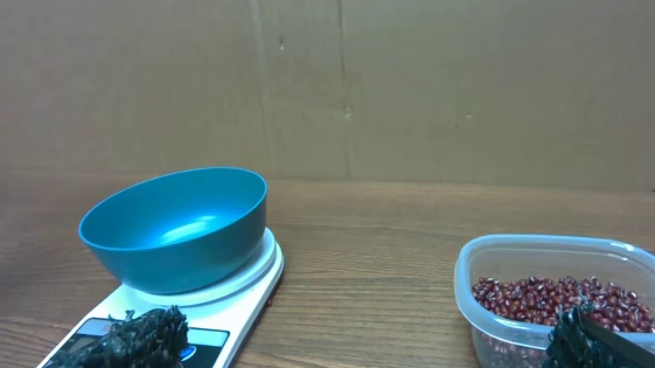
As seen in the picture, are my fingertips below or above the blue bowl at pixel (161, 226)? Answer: Below
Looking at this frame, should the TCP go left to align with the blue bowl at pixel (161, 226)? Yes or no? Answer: Yes
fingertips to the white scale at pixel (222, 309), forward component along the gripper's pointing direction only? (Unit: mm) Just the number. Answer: 194
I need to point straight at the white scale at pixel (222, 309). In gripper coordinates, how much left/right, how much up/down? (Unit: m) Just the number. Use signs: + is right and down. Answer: -0.135, 0.168
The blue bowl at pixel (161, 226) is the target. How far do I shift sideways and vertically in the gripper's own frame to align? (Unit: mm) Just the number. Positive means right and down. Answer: -236, 140
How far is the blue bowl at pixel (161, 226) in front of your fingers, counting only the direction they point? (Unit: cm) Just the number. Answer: 29.5
